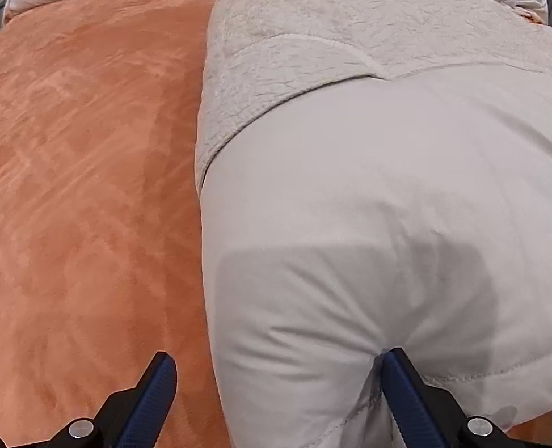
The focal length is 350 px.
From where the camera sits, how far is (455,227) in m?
0.10

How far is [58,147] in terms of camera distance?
280 mm

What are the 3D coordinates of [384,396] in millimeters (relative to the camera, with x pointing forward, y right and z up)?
(104, 37, -57)

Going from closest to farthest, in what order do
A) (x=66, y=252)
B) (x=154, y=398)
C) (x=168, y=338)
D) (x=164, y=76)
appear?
(x=154, y=398) < (x=168, y=338) < (x=66, y=252) < (x=164, y=76)

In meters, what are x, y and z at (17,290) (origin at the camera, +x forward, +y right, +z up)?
(0.192, -0.179, -0.040)

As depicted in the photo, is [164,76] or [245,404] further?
[164,76]

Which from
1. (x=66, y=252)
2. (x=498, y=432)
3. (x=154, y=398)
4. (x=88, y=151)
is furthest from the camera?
(x=88, y=151)

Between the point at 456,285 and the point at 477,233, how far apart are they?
17 millimetres

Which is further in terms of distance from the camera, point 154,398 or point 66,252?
point 66,252

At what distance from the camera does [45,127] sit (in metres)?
0.30

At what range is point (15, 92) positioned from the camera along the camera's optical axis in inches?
14.16

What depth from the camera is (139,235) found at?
0.726ft

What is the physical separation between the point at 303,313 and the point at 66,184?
0.802 feet

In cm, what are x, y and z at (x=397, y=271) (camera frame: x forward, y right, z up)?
(9.7, 3.5, -1.3)

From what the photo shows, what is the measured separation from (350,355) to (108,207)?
0.21 metres

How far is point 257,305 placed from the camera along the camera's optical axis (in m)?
0.10

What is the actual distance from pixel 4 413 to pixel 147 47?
43.2cm

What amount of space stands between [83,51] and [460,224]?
1.742 feet

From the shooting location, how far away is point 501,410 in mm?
97

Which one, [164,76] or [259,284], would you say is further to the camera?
[164,76]

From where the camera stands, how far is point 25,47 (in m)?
0.47

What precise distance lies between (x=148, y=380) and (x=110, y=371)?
0.10 metres

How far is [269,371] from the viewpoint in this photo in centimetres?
9.4
